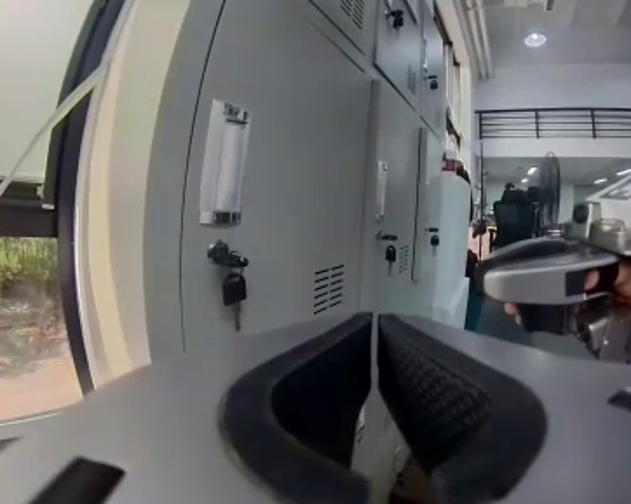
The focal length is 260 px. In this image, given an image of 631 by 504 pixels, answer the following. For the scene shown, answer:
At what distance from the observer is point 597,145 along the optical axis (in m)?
3.149

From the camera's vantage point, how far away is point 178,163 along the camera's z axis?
19.4 centimetres

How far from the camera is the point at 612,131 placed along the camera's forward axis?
2861mm

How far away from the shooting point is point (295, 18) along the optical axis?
234 millimetres

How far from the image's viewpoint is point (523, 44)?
3.141m

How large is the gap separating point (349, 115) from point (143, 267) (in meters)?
0.321

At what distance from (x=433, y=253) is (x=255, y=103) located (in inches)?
30.25

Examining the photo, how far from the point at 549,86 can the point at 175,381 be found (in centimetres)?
687.5

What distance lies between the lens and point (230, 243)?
0.248 meters

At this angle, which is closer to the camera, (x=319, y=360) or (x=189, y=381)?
(x=319, y=360)

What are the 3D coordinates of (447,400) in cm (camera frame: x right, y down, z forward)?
(3.6, 4.5, 6.9)

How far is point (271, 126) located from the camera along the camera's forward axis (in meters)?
0.253

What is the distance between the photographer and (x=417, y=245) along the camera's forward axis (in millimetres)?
672

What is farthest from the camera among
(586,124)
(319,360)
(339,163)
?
(586,124)

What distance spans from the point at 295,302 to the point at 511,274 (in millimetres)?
242

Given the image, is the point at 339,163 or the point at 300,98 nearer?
the point at 300,98

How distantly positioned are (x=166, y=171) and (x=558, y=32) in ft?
20.824

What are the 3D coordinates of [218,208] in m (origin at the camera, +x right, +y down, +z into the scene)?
(-0.086, -0.036, 0.231)

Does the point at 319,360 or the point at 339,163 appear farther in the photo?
the point at 339,163

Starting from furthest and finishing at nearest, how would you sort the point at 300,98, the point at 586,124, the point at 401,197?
1. the point at 586,124
2. the point at 401,197
3. the point at 300,98

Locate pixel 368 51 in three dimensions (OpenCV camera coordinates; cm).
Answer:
(7.9, -34.1, 36.0)

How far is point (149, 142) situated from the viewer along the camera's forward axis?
175 mm

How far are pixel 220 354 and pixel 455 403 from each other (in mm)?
237
